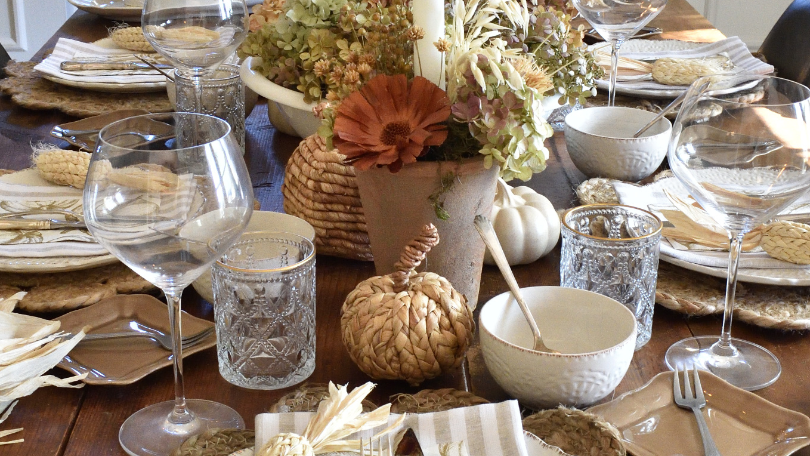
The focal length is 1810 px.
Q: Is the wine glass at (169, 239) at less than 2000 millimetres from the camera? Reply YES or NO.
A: YES
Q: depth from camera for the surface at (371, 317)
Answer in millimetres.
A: Roughly 1297 millimetres from the viewpoint.
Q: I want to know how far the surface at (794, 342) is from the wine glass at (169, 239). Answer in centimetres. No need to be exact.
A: Just about 51 centimetres.
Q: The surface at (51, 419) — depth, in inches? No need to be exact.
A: 50 inches, roughly.
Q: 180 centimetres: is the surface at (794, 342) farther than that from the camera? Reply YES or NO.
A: NO
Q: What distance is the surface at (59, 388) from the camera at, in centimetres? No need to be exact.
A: Roughly 133 centimetres from the viewpoint.
